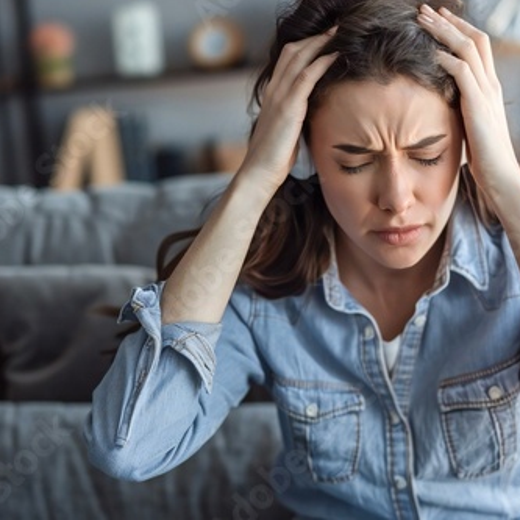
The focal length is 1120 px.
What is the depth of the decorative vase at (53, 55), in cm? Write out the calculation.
Edge pixels: (53, 22), (53, 87)
Real size ≈ 21.7 cm
Size in pixels = 87 - 22 = 65 px
Depth = focal length · real size / size in pixels = 1120 · 21.7 / 65 = 373.9 cm
